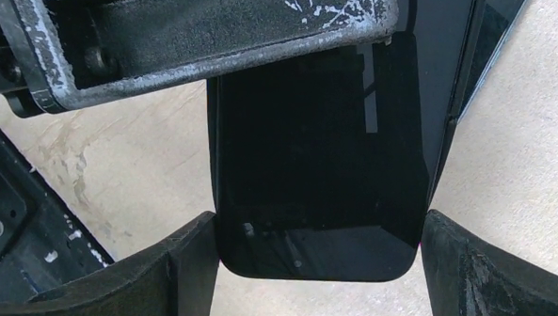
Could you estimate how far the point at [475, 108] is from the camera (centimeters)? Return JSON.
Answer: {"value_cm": 20.8}
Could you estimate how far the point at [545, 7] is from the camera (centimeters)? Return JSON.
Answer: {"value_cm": 19.5}
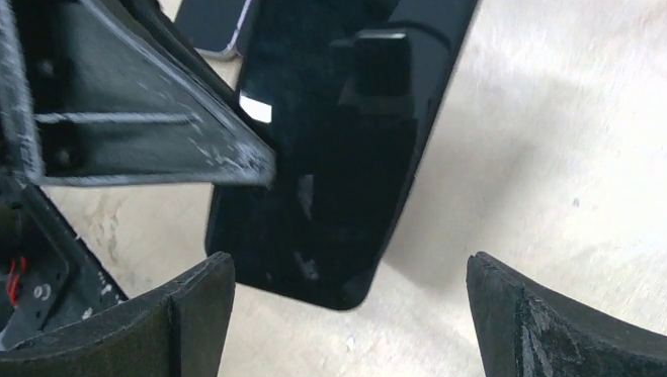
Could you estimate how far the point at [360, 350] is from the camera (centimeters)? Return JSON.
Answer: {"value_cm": 23.9}
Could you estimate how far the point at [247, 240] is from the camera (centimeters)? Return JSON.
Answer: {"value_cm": 18.1}
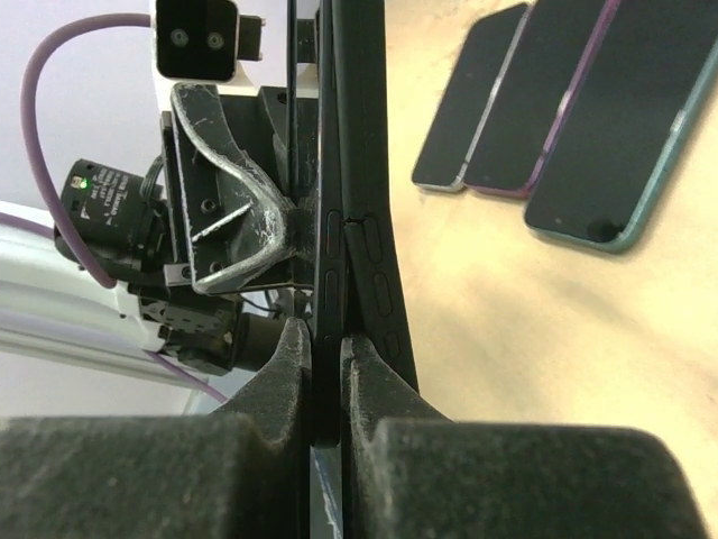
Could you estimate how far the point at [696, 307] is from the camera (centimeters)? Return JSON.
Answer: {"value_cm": 20.8}
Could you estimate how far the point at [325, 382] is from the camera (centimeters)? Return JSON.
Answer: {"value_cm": 9.4}
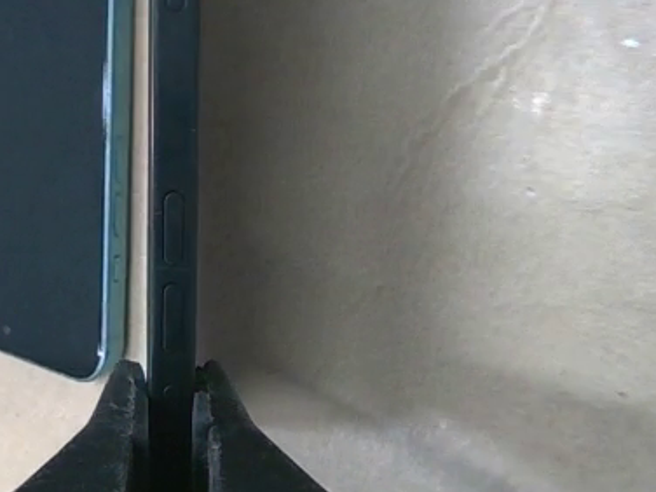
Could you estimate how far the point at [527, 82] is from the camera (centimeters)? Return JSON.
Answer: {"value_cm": 14.1}
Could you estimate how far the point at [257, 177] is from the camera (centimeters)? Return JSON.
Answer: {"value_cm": 17.2}
